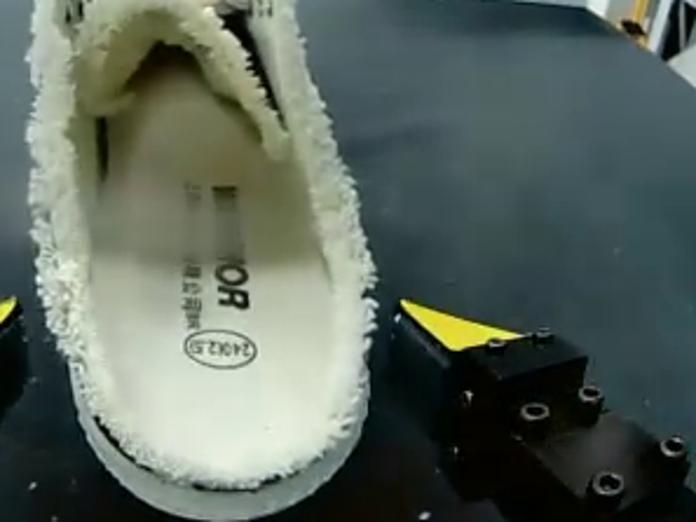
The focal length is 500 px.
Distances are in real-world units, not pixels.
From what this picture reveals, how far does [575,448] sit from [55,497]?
0.385ft

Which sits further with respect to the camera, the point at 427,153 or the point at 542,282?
the point at 427,153

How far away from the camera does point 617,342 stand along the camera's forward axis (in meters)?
0.17

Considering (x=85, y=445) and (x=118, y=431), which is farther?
(x=85, y=445)

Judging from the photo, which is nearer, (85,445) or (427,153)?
(85,445)

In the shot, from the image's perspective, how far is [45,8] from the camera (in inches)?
3.50

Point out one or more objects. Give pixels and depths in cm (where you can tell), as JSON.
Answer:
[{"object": "shoe", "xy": [193, 172]}, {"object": "cream insole", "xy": [190, 242], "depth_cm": 13.1}]

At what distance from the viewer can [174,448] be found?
0.302ft

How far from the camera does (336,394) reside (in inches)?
4.27

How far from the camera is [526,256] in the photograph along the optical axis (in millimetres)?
199

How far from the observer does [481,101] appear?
0.914 feet

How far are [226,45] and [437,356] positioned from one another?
94mm

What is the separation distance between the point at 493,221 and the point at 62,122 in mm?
173

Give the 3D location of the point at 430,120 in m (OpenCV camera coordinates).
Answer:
(0.046, -0.072, 0.256)

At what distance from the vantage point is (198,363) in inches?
4.32

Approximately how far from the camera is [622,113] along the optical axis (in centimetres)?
30.4

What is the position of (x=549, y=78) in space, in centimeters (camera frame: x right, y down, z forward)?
(15.1, -11.8, 32.0)

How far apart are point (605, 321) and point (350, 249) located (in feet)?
0.41
